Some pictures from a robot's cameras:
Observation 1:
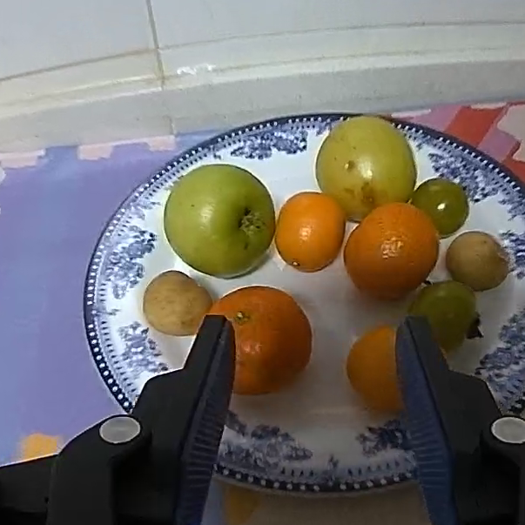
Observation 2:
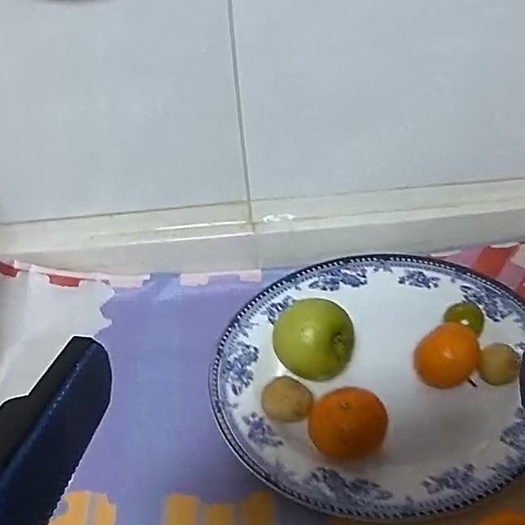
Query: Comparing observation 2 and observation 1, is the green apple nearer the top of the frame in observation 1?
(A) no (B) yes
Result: B
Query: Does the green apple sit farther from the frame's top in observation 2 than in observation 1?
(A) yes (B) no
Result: A
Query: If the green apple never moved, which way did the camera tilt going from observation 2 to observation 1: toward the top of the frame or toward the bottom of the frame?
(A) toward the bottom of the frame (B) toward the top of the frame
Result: A
